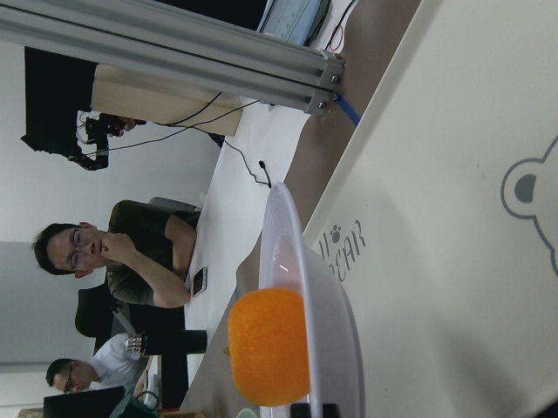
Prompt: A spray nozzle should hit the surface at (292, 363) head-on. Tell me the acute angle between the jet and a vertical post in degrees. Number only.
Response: 81

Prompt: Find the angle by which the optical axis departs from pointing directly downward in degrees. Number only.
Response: 66

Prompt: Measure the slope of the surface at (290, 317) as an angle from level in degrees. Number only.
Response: 84

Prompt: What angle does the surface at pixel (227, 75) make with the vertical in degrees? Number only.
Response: 2

